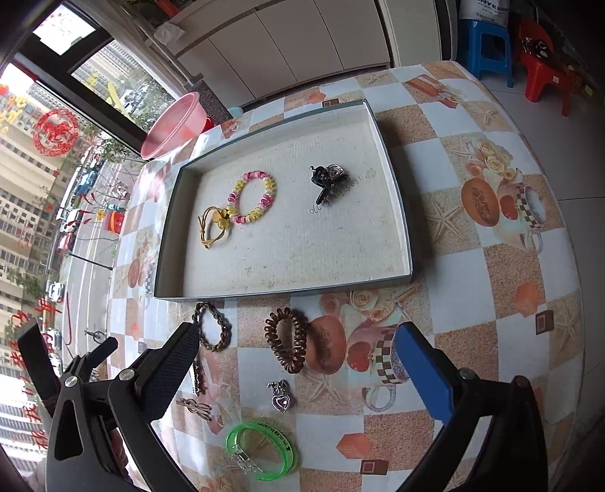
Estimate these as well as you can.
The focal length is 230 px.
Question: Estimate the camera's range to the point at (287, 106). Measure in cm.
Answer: 31.8

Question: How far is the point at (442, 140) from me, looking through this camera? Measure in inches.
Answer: 7.8

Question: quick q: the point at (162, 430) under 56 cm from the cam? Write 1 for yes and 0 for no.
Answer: 1

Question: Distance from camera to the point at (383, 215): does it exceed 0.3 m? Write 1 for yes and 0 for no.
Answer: 0

